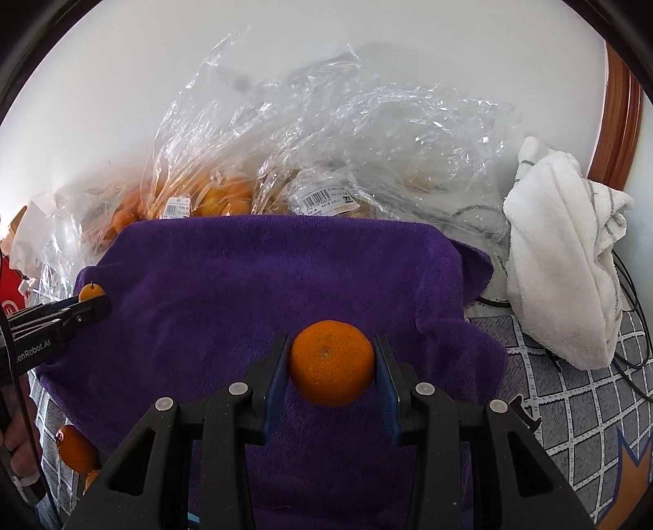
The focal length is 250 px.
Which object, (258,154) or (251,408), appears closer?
(251,408)

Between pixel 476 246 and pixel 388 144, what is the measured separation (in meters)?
0.13

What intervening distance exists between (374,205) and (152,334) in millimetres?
214

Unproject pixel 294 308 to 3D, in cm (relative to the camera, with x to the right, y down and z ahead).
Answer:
(-2.6, 2.2, 17.6)

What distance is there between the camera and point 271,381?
79mm

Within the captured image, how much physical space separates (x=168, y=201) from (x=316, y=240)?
210 millimetres

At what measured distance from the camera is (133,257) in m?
0.21

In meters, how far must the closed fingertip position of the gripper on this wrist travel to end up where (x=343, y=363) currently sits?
0.03

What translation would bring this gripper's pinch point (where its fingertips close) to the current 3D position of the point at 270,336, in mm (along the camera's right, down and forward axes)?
(-42, 3, 33)

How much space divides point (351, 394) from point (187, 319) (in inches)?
5.75

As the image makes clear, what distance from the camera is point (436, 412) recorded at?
0.06 metres

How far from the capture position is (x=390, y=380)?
0.08m

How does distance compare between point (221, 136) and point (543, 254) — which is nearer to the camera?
point (543, 254)

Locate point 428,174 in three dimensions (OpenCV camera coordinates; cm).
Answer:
(10.1, -10.8, 23.3)

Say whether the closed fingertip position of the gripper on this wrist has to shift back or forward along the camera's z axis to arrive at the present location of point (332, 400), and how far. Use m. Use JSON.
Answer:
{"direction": "back", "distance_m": 0.034}

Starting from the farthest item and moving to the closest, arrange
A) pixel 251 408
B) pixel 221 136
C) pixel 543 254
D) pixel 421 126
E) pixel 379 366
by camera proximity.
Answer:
pixel 221 136
pixel 421 126
pixel 543 254
pixel 379 366
pixel 251 408

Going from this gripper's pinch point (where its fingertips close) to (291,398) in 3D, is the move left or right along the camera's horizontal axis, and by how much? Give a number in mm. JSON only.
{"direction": "left", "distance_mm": 24}

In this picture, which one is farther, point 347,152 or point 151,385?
point 347,152

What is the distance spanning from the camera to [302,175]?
0.22 m

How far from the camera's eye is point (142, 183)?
262 millimetres

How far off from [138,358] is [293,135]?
26.0 cm

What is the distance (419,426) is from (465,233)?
20.0 centimetres

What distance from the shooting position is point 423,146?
0.22 meters

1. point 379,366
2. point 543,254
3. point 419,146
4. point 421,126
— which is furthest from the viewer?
point 419,146

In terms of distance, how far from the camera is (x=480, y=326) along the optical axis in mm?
153

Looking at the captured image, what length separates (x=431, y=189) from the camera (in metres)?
0.24

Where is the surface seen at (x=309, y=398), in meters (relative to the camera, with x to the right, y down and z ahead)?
(-0.009, 0.051, 0.097)
